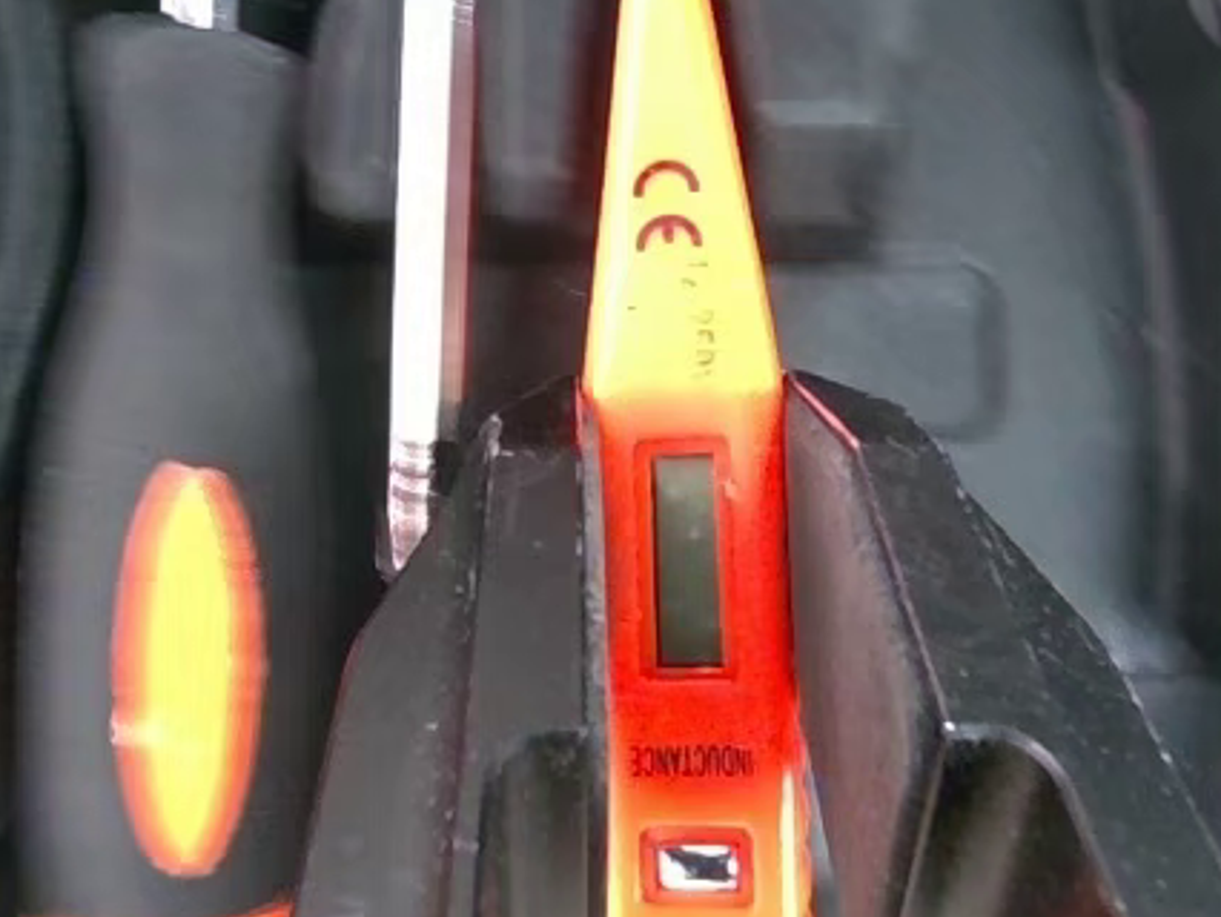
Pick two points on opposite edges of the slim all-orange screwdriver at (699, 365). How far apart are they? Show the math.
Physical size ≈ 1.6 cm
Edges: (582, 372), (779, 361)
Size in pixels = √((779 − 582)² + (372 − 361)²) = 197 px
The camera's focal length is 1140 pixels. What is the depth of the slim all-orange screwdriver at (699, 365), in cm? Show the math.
Depth = focal length × physical size / size in pixels = 1140 × 1.6 / 197 = 9.3 cm
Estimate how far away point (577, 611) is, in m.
0.066
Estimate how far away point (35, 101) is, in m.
0.100
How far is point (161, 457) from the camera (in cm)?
9.4
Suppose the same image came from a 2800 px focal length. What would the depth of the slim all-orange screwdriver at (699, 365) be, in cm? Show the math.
Depth = focal length × physical size / size in pixels = 2800 × 1.6 / 197 = 22.7 cm
